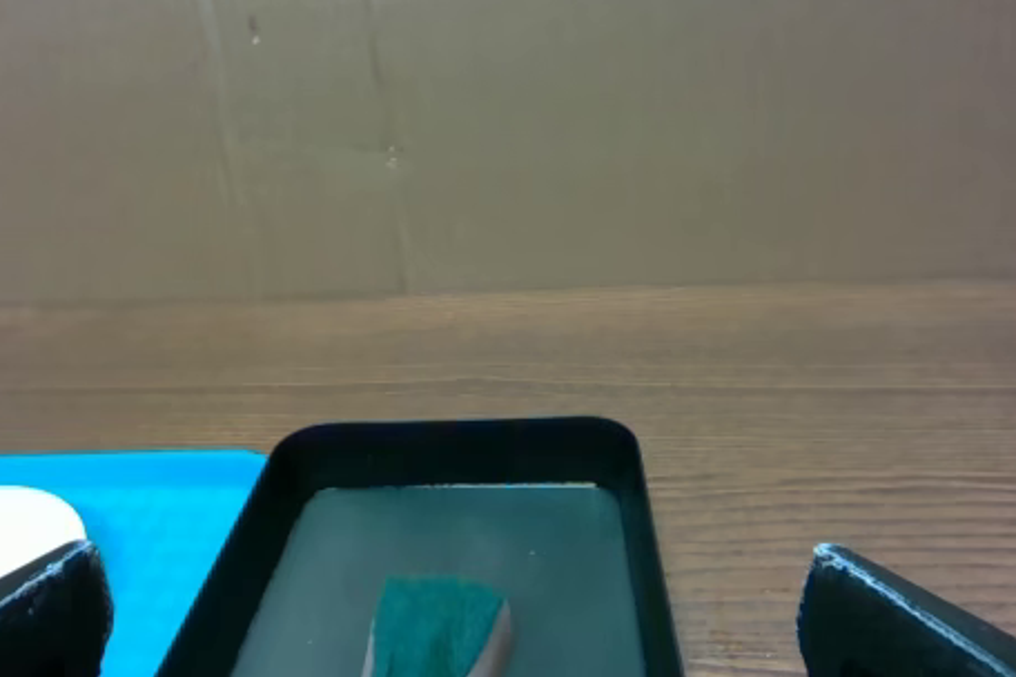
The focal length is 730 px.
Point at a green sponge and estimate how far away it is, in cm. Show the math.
Position in the image: (440, 642)
Edges: (371, 640), (497, 675)
Apparent size = √((497 − 371)² + (675 − 640)²) = 131 px
True size ≈ 5.1 cm
Distance = focal length × true size ÷ apparent size = 730 × 5.1 ÷ 131 = 28.4 cm
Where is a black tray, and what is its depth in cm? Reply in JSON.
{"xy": [524, 517], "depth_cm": 37.1}
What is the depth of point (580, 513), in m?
0.37
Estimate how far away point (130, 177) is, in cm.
65.0
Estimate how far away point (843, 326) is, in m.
0.52
